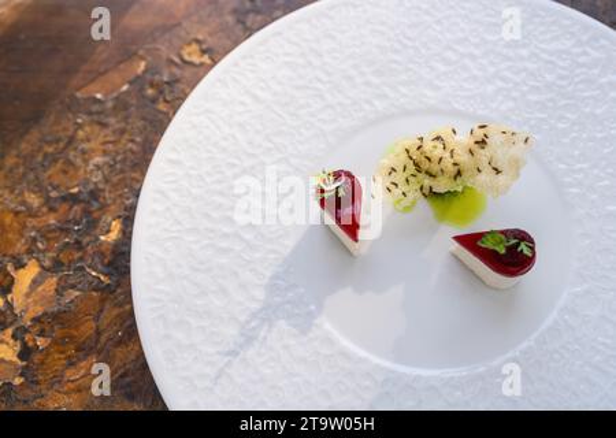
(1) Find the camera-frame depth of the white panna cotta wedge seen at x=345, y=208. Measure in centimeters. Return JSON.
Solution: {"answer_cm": 58.8}
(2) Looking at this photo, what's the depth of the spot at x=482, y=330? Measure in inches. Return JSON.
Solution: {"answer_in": 23.3}
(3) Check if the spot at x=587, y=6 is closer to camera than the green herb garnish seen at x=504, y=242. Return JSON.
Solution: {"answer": false}
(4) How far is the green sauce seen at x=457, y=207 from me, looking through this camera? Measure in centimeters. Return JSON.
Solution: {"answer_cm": 61.8}
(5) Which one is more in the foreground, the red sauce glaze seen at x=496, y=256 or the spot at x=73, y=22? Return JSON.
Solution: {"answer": "red sauce glaze seen at x=496, y=256"}
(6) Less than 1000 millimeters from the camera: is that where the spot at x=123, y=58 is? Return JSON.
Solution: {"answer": true}
